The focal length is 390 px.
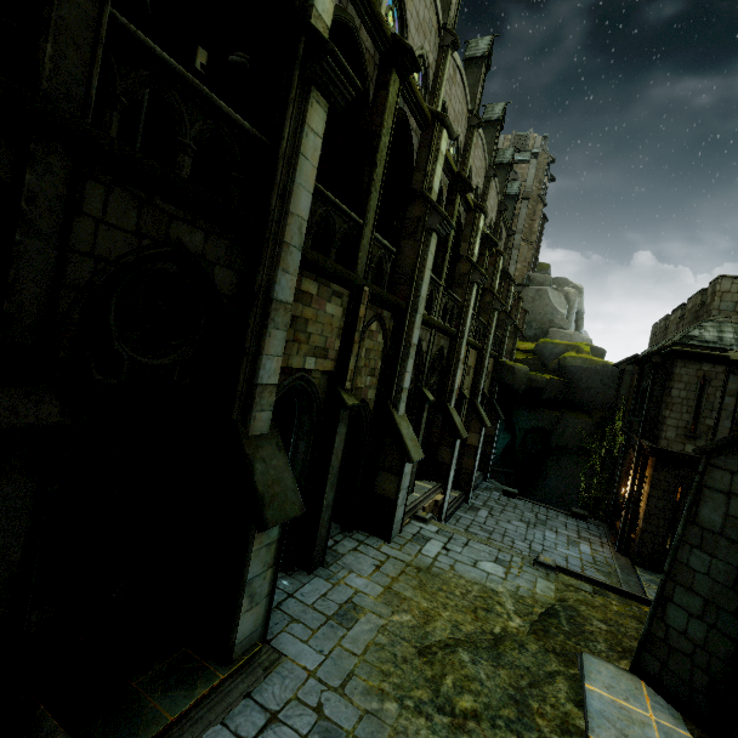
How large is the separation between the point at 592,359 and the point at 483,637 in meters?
27.2

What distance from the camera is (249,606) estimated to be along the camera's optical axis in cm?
590

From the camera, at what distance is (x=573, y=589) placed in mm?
10443

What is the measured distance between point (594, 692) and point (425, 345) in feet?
31.9

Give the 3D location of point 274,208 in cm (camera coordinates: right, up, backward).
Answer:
(-143, 244, -582)

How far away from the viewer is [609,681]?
6885mm

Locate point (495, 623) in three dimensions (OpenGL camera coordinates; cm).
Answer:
(269, -539, -838)

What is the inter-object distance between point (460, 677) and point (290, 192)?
8277 mm

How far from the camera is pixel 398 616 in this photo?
7980 mm

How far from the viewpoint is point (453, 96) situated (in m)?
20.3

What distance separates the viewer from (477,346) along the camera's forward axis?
20873mm

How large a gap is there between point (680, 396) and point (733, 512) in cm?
1279

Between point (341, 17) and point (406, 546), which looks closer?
point (341, 17)

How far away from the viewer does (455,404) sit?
1876cm

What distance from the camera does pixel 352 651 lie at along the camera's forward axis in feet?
22.3

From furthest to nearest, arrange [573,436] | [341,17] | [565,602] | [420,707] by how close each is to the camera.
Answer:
[573,436]
[565,602]
[341,17]
[420,707]

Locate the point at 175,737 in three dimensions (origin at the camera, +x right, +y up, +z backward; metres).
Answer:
(-2.34, -4.43, -4.72)

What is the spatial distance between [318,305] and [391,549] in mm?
7022

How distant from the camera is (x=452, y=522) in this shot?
18.8m

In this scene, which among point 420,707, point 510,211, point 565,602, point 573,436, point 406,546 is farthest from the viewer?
point 510,211

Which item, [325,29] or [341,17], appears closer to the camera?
[325,29]

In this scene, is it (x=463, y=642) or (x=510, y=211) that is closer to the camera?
(x=463, y=642)

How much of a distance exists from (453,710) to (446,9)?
24.3 metres
